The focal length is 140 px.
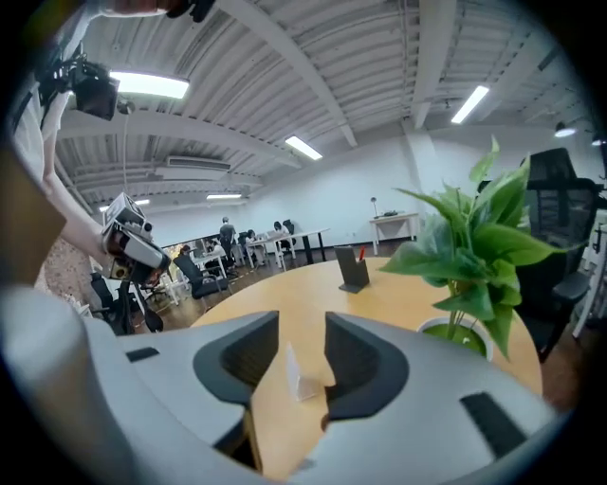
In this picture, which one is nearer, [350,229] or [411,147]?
[411,147]

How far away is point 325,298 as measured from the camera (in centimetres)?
47.1

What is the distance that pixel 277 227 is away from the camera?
4353 millimetres

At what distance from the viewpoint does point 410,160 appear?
107.18 inches

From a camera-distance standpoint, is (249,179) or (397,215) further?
(249,179)

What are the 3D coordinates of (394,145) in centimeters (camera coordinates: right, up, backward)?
(227.0, 236.3, -279.8)

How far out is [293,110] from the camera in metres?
2.01

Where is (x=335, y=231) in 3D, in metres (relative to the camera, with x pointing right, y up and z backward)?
(0.966, 0.261, -4.146)

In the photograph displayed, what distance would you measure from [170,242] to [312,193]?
496.7 cm

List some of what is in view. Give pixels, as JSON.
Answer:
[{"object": "card stand", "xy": [299, 376]}]

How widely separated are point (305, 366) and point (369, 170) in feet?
13.30

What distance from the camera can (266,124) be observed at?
7.388 ft

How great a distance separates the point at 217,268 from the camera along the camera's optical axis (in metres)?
2.15

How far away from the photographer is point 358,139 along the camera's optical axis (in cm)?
315.5

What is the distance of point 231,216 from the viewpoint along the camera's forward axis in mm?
5718

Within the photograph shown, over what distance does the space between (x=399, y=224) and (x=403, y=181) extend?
42.24 inches

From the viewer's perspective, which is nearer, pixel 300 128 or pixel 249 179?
pixel 300 128

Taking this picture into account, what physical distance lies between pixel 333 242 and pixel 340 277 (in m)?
3.72
